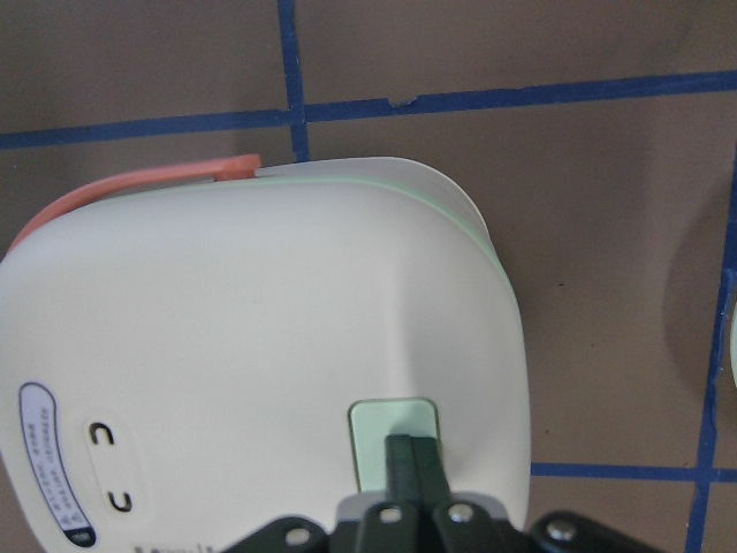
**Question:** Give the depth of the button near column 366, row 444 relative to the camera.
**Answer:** Around 154 mm.

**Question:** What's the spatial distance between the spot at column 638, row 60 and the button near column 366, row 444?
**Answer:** Around 244 mm.

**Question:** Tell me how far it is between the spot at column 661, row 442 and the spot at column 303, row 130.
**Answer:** Around 295 mm.

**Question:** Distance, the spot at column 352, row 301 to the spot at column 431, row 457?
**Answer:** Around 47 mm.

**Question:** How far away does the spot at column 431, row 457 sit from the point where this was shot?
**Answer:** Around 142 mm.

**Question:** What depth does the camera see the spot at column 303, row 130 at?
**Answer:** Around 314 mm.

